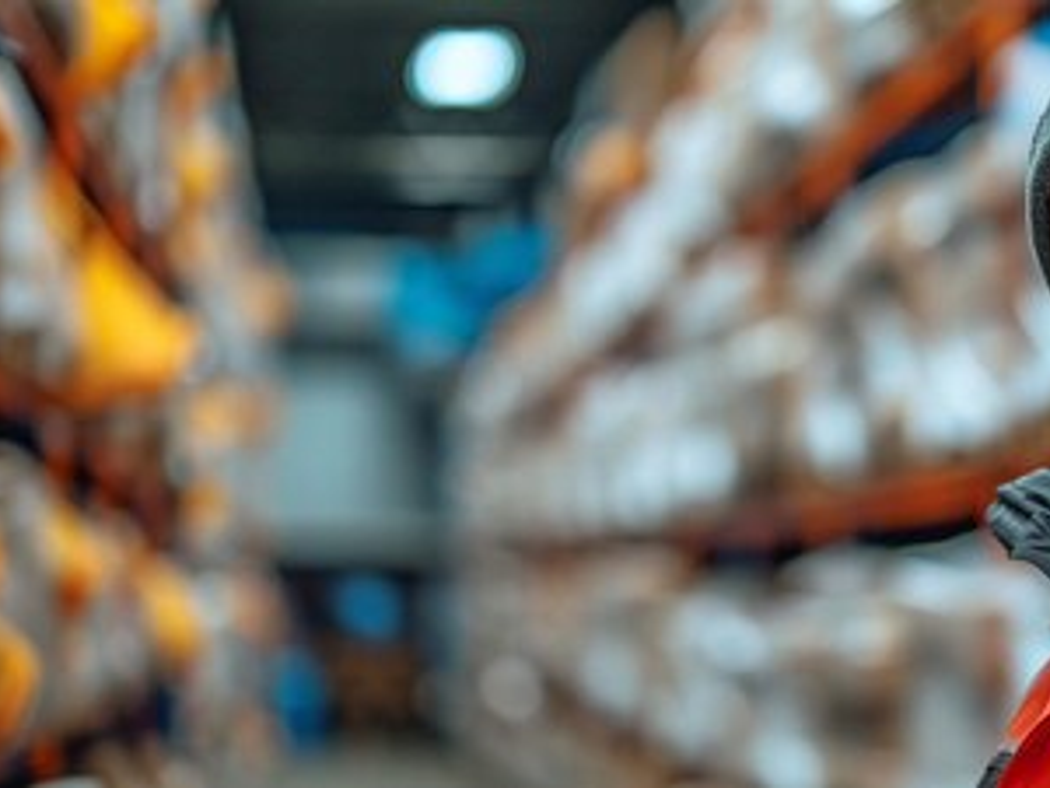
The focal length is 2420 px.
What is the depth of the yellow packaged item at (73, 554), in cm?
507.8
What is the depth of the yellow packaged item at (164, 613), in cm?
739.5
